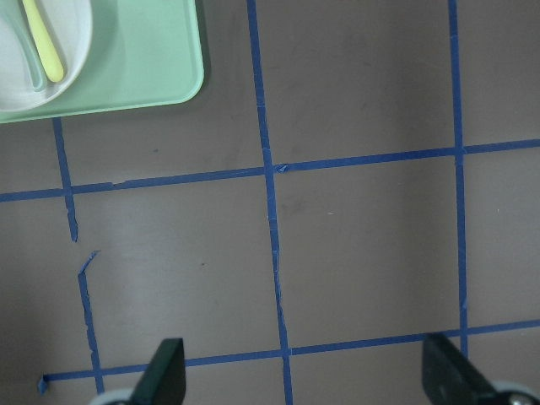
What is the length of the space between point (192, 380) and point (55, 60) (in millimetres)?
428

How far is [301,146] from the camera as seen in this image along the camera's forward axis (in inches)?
18.83

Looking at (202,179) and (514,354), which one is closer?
(202,179)

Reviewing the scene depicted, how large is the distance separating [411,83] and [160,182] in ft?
1.070

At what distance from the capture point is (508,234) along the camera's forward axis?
1.667 ft

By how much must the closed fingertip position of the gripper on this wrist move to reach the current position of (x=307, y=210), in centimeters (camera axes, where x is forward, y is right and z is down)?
(33.0, 3.3, -4.9)

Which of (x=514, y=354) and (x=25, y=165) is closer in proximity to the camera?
(x=25, y=165)

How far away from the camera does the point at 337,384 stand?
0.530 meters

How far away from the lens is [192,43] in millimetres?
450

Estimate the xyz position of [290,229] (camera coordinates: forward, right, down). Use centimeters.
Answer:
(49.4, 2.5, 3.2)

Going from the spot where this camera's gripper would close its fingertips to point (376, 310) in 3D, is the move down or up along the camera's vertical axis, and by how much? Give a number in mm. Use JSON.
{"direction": "down", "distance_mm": 83}

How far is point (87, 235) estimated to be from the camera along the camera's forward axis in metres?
0.482

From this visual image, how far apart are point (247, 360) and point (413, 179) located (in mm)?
319

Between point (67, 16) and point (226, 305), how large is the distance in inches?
15.32

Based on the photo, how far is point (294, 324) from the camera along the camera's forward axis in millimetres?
513

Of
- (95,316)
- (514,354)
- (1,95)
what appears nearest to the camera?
(1,95)

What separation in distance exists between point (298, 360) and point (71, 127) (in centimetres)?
40.9

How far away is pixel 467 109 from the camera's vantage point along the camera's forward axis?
48.1cm

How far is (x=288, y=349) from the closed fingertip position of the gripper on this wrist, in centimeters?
38.3

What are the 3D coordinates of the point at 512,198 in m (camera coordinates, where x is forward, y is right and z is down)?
(0.501, 0.310, -0.007)

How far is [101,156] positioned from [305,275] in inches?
11.45

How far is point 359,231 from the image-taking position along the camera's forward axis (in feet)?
1.635

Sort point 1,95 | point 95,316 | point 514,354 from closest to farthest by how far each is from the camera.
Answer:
point 1,95
point 95,316
point 514,354

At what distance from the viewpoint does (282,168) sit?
48.1 centimetres

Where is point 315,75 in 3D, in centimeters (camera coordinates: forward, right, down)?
(46.6, 5.3, -15.3)

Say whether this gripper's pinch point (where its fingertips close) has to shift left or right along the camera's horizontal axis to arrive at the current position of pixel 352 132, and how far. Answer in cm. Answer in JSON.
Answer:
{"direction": "right", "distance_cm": 8.7}

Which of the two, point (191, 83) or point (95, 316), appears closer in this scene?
point (191, 83)
